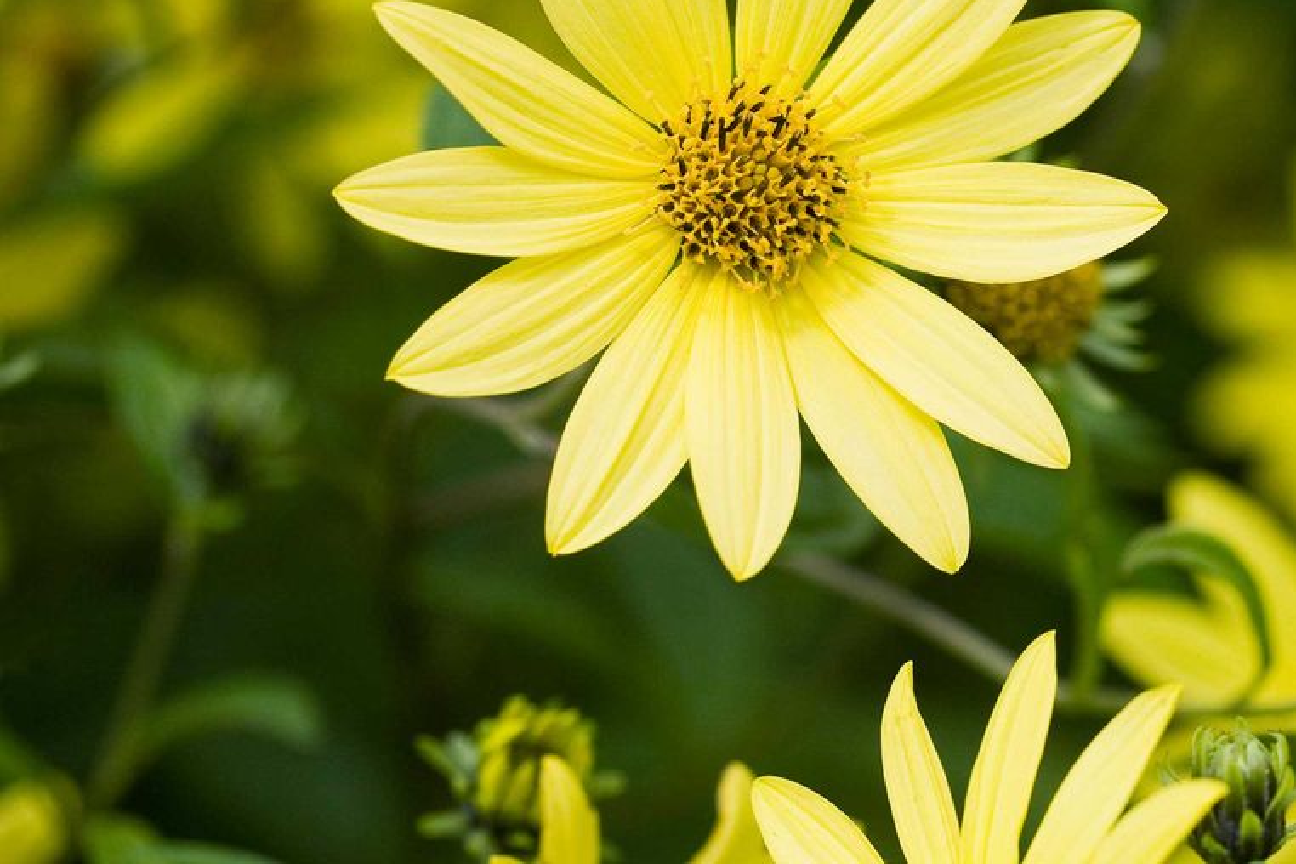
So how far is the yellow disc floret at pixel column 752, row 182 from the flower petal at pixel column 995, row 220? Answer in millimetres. 23 mm
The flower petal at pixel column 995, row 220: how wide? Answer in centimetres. 1.1 cm
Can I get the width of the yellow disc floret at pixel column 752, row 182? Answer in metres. 0.018 m
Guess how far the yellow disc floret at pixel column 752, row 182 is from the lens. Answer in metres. 0.293 m
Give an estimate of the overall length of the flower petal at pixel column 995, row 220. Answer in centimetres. 2.9 cm
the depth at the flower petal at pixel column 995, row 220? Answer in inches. 11.3 in
